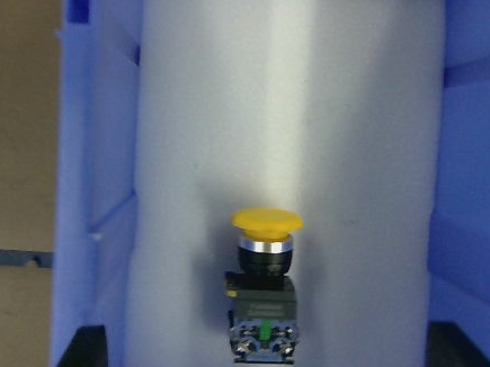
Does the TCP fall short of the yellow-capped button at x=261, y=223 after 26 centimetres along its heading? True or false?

false

